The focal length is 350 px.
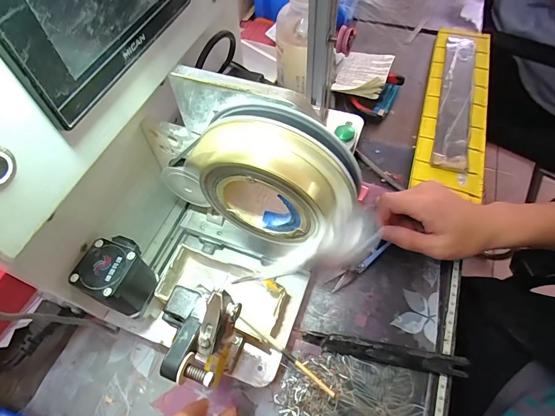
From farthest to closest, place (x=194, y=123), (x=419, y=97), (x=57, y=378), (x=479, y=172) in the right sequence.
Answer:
(x=419, y=97), (x=479, y=172), (x=57, y=378), (x=194, y=123)

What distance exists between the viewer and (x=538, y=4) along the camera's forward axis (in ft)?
2.133

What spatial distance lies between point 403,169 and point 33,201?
1.270ft

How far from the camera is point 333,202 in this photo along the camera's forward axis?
237mm

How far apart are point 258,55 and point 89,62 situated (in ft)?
1.234

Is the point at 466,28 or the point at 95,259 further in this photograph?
the point at 466,28

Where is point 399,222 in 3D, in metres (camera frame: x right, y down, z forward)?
(0.126, 0.015, 0.359)

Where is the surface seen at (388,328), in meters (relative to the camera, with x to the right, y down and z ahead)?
(0.109, 0.119, 0.344)

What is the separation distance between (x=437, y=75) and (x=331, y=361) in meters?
0.431

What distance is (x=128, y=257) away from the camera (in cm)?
27.2

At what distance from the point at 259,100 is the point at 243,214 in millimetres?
92

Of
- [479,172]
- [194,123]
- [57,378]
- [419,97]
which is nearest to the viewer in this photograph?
[194,123]

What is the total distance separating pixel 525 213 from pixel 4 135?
0.436m

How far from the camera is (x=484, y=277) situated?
513 millimetres

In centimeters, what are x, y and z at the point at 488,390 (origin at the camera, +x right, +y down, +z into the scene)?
(24.8, 21.4, 41.1)

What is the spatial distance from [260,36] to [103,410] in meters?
0.535

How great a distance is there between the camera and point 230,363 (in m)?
0.304

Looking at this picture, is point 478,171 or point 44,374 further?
point 478,171

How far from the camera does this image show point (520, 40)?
0.603 m

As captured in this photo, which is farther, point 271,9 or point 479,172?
point 271,9

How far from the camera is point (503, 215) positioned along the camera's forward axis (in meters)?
0.360

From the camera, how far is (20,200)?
0.574 ft

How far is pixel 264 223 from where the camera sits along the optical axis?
27.4 centimetres
